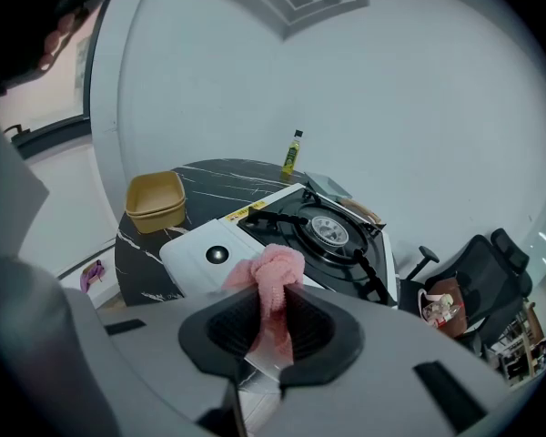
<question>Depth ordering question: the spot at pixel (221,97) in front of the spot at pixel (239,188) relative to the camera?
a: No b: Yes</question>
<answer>a: No</answer>
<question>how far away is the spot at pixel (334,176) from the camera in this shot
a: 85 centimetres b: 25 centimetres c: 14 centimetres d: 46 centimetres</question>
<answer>a: 85 centimetres</answer>
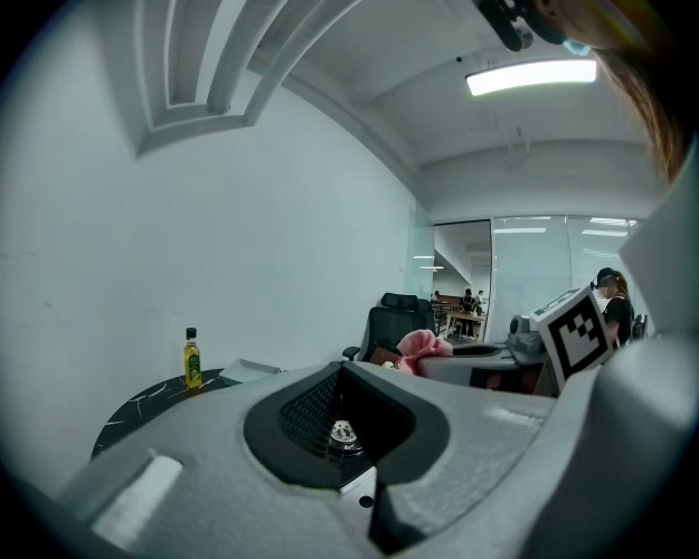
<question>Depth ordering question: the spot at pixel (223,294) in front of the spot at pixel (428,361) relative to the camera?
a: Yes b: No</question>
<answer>b: No</answer>
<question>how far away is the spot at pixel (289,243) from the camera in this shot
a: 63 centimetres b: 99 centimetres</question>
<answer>b: 99 centimetres</answer>
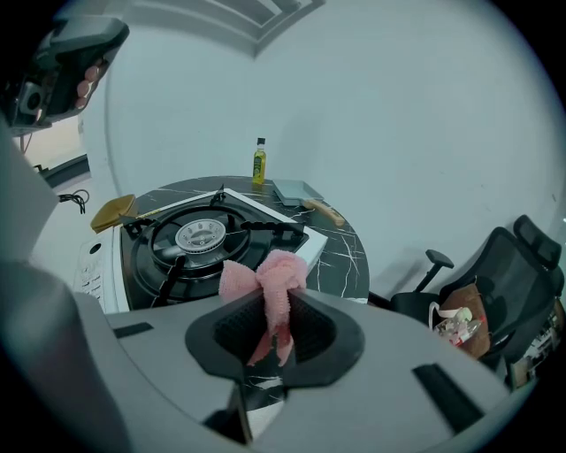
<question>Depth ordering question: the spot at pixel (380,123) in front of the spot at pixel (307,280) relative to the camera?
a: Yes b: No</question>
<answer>b: No</answer>
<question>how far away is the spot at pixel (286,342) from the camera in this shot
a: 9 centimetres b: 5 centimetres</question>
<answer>a: 9 centimetres</answer>
